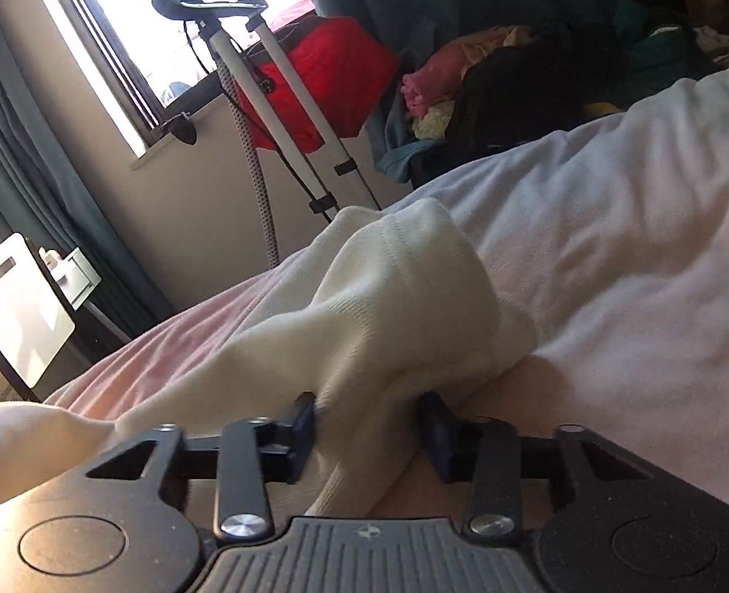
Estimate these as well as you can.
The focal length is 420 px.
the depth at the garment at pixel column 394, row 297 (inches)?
4.2 inches
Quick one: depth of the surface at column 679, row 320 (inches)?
4.2 inches
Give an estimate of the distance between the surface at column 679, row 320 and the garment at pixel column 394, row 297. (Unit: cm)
9.3 centimetres
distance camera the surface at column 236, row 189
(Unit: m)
1.307 metres
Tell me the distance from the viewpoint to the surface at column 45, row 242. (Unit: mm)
1259 millimetres
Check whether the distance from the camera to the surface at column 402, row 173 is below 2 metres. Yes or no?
yes
